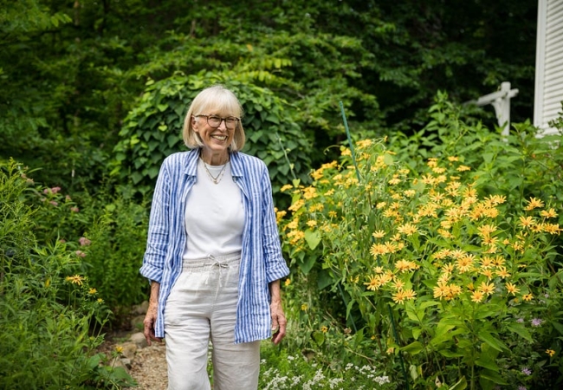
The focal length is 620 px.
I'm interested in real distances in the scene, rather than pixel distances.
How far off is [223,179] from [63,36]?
21.9 ft

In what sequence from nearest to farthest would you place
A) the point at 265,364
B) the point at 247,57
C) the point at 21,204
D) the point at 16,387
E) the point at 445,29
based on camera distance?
the point at 16,387
the point at 21,204
the point at 265,364
the point at 247,57
the point at 445,29

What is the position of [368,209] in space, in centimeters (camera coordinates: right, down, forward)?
(41, 7, 289)

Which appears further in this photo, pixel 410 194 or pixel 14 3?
pixel 14 3

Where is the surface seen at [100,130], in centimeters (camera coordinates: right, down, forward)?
(-215, -77, 736)

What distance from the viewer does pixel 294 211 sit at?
3.95 meters

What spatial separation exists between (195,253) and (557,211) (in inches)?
89.3

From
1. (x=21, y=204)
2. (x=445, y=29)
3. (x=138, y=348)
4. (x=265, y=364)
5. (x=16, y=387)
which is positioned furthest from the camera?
(x=445, y=29)

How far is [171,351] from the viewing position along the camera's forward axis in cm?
229

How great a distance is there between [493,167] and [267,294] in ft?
7.55

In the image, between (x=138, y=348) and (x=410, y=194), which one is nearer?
(x=410, y=194)

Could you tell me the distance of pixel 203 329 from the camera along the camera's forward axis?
2.32 m

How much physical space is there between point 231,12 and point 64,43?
234 centimetres

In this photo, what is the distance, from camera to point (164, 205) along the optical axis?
7.93 ft

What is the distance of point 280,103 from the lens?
596 cm

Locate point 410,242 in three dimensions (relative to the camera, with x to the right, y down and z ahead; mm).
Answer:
(603, 220, 2887)

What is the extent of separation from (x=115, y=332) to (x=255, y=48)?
175 inches

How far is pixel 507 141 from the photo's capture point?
4648 mm

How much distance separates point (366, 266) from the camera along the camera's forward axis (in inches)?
110

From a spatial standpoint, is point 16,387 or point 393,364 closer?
point 16,387

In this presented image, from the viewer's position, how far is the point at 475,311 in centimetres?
228

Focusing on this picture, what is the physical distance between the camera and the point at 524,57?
11.6 m

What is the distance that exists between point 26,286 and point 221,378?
0.87 meters
